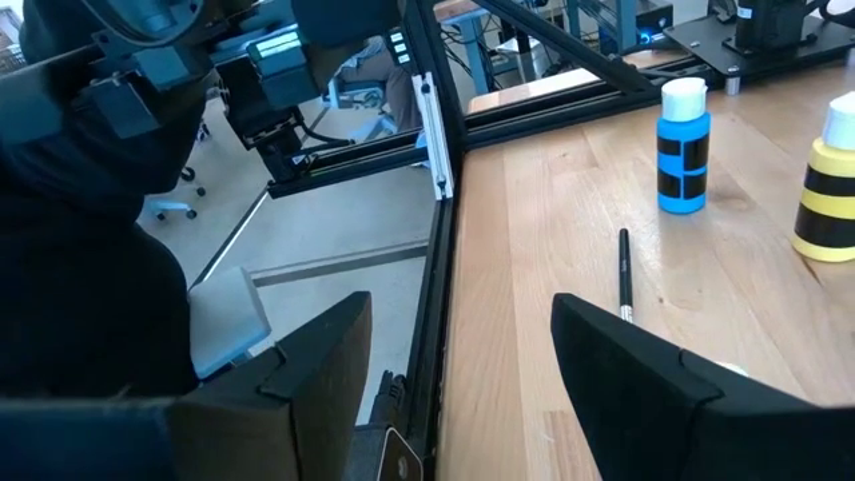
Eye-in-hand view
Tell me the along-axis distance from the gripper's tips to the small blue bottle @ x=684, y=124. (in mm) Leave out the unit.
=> 216
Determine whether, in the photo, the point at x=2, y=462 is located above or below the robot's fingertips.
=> below
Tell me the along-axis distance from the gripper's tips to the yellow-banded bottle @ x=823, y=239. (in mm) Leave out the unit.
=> 147
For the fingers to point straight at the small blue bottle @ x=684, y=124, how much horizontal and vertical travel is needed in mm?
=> 171 to the right / 23 up
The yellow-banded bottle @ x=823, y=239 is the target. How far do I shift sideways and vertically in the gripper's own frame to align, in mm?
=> 228 to the right / 37 down
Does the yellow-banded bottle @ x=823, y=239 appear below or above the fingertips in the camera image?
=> above
